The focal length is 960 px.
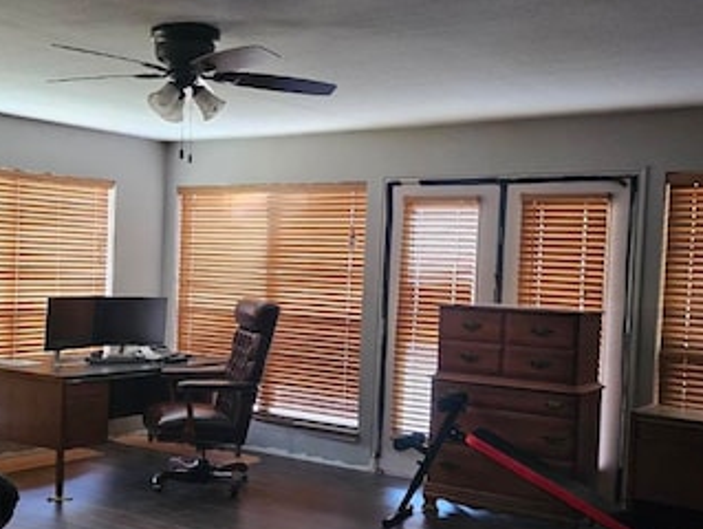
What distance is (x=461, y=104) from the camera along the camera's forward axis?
5.71 metres

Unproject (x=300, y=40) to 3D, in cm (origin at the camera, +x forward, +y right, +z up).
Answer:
(405, -22, 94)

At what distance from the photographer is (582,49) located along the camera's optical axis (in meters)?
4.23

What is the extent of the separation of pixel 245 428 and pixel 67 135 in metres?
2.63

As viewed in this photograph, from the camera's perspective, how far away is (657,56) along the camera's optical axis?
14.3 feet

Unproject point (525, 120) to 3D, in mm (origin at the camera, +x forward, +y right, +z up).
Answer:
(6259, 1082, 910)

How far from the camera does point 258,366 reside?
5.88m

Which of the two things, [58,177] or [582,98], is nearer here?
[582,98]

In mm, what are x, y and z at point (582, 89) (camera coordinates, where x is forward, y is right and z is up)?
(5177, 1182, 906)

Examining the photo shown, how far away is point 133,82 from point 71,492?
245 centimetres

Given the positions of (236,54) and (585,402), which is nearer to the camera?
(236,54)

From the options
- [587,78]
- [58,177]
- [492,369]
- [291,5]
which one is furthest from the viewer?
[58,177]

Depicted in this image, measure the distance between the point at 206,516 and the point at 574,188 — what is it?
2.97 metres

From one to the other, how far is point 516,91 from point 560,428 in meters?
1.88

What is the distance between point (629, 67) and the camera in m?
4.59

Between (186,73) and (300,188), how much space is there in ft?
10.9

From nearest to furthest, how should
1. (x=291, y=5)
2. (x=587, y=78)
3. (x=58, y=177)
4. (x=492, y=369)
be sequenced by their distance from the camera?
(x=291, y=5), (x=587, y=78), (x=492, y=369), (x=58, y=177)

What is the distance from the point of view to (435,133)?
6.61 metres

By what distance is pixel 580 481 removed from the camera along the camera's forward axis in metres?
5.48

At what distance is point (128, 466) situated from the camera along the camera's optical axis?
21.0 feet

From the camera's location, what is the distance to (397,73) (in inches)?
188

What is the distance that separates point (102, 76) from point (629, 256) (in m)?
3.23

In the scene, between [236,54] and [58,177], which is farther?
[58,177]
